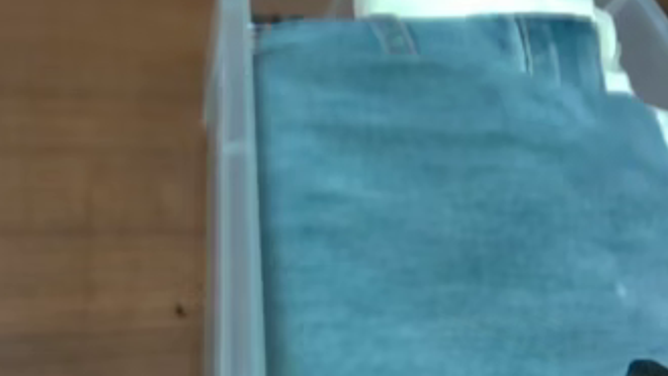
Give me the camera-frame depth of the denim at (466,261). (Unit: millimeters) 223
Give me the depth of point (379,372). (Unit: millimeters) 196
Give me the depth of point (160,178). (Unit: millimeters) 362
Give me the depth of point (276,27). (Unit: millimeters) 265
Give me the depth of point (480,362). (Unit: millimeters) 207
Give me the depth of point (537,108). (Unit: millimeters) 250
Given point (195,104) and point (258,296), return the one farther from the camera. point (195,104)
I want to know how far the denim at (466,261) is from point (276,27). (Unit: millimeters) 121
